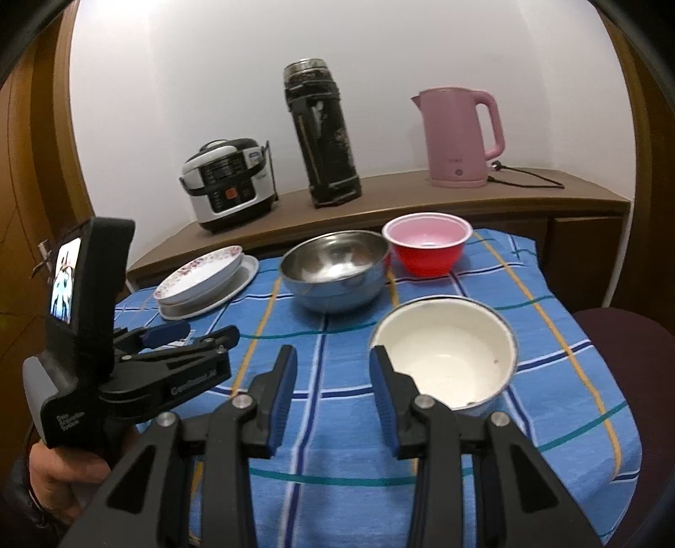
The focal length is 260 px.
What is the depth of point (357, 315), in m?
0.28
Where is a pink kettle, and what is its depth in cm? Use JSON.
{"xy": [458, 154], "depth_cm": 44.2}
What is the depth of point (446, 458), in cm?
5.2
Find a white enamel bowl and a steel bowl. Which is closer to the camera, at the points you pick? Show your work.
White enamel bowl: at (458, 349), depth ≈ 19.4 cm
Steel bowl: at (327, 272), depth ≈ 33.3 cm
Comparison: 19.4 < 33.3
Closer: white enamel bowl
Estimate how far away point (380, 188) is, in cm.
58.4
